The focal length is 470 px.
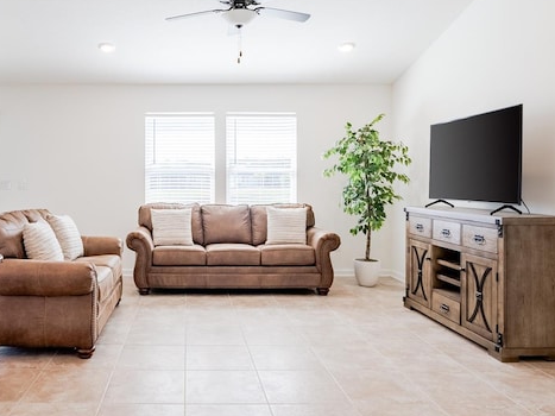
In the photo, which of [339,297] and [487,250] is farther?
[339,297]

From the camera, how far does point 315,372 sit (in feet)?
9.46

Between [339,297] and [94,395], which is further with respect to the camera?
[339,297]

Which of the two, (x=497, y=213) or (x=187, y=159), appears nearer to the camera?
(x=497, y=213)

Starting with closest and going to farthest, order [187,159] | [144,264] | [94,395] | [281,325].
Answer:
[94,395] < [281,325] < [144,264] < [187,159]

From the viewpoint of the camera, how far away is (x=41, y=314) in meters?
3.11

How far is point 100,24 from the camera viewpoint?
4.55 m

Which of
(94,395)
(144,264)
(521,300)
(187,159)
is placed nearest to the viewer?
(94,395)

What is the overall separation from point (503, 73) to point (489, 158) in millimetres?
848

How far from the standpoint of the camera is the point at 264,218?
226 inches

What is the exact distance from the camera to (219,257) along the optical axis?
5063 mm

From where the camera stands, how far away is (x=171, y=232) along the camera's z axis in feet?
17.6

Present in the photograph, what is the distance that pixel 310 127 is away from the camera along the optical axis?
244 inches

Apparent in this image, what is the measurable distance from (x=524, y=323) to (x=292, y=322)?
69.7 inches

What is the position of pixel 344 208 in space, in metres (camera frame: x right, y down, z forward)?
(0.87, 0.01, 6.15)

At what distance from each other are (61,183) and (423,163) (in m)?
4.52

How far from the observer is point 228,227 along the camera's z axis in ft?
18.6

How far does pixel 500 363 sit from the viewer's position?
3.07m

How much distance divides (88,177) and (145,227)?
1193 millimetres

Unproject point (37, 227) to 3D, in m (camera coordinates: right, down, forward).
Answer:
(-1.80, 0.15, 3.51)

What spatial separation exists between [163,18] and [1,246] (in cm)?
256

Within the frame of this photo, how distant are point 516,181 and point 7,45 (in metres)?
5.07

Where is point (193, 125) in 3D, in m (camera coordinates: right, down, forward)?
(-1.12, -1.10, 6.16)
